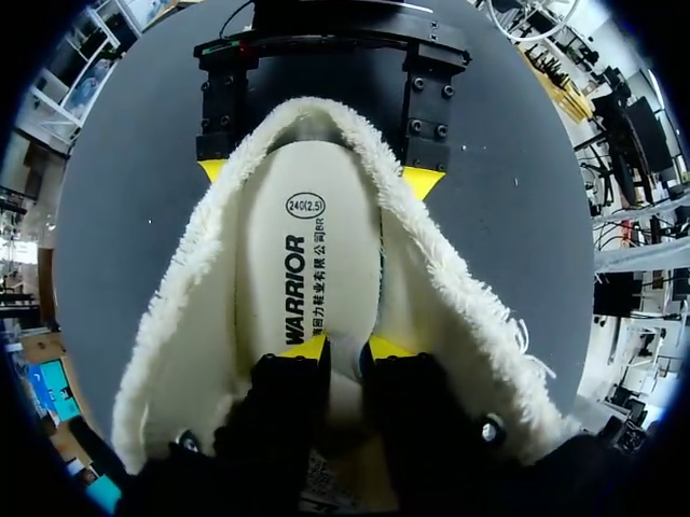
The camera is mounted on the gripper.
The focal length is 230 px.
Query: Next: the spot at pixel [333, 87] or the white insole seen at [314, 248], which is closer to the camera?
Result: The white insole seen at [314, 248].
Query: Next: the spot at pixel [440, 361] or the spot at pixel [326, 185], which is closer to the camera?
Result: The spot at pixel [440, 361].
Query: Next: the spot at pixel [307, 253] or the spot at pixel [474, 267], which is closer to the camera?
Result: The spot at pixel [307, 253].
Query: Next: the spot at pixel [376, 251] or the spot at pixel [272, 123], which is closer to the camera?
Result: The spot at pixel [272, 123].
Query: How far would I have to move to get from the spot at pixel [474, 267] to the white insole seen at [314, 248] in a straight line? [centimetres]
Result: 9.6 cm.
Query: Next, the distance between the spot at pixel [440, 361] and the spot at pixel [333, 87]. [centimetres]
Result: 16.9 cm.
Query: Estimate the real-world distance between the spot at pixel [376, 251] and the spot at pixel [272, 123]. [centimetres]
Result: 7.3 cm.
